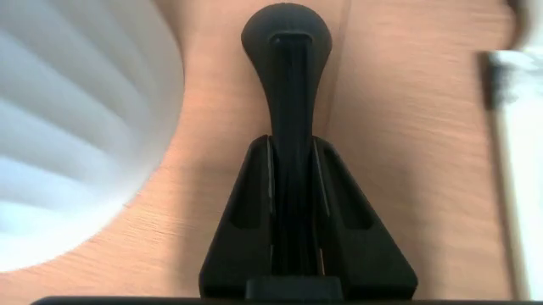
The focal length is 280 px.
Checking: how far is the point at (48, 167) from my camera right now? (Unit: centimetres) 9.6 cm
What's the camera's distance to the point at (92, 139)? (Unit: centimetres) 10.8 cm
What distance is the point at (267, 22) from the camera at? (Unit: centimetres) 13.5 cm
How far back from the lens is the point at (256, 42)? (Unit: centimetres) 13.5 cm
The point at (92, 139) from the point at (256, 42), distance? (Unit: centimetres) 8.4 cm
